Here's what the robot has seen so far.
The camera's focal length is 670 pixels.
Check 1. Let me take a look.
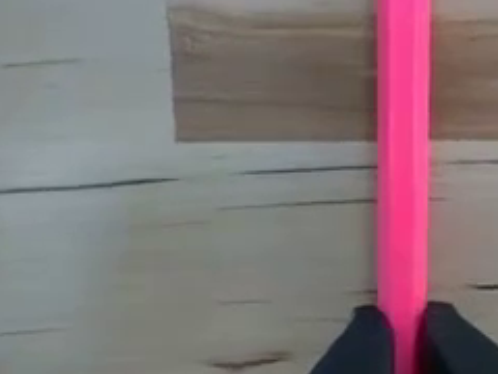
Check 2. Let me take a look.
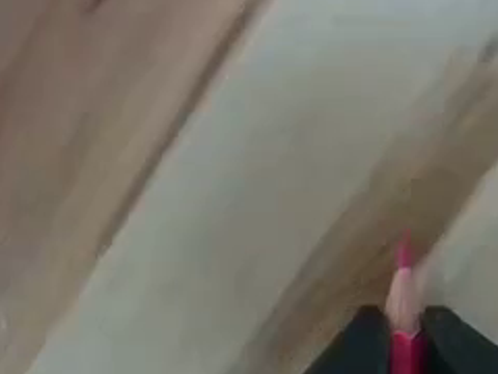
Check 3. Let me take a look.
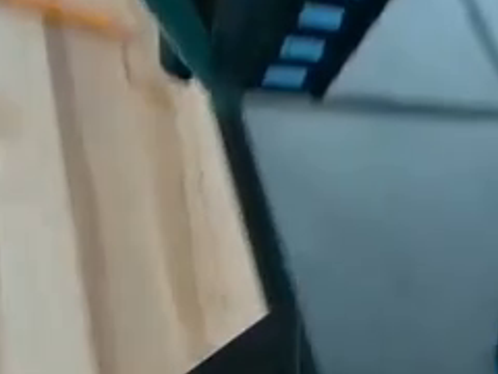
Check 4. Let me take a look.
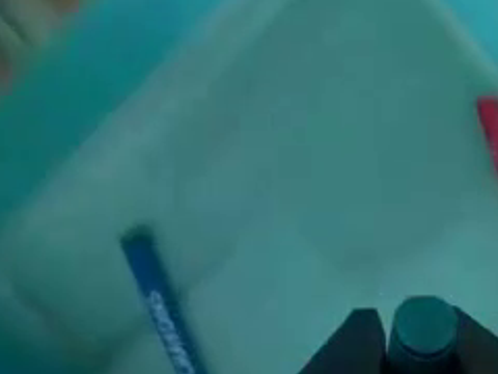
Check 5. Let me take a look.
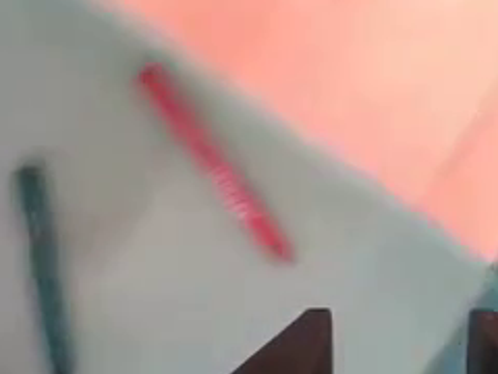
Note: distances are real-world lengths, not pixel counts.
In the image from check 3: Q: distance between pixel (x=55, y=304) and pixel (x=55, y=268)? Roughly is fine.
~2 centimeters
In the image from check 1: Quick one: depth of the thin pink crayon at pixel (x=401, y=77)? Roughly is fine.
~9 centimeters
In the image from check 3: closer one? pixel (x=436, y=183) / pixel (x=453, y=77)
Pixel (x=436, y=183)
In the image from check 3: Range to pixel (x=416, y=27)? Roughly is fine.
~218 centimeters
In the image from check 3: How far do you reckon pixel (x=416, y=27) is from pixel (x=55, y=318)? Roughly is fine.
~204 centimeters
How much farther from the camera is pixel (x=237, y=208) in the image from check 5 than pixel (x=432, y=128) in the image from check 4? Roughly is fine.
4 centimeters
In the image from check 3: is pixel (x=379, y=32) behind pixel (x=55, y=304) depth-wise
Yep
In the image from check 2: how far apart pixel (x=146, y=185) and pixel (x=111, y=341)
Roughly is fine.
~3 centimeters
